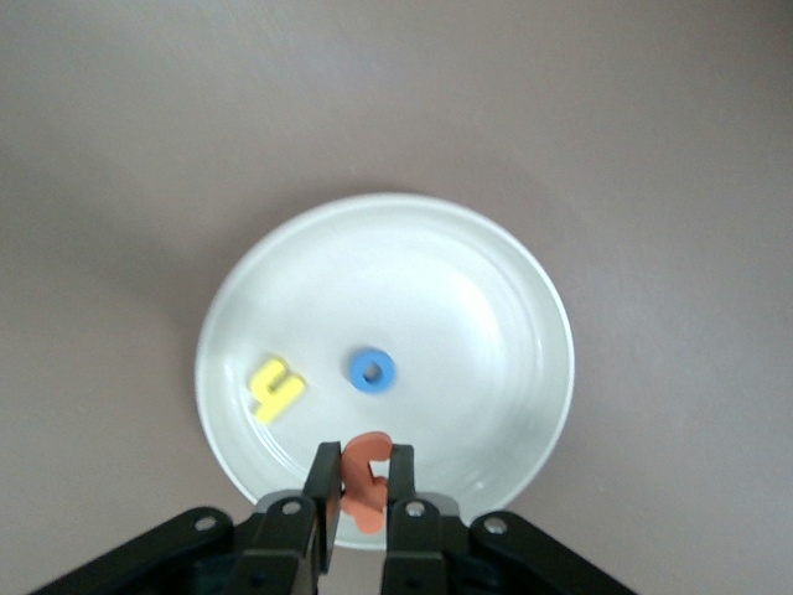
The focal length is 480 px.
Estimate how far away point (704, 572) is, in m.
0.337
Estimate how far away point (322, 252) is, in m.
0.246
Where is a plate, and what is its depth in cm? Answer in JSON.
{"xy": [411, 282], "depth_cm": 25.9}
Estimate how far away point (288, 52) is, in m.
0.233
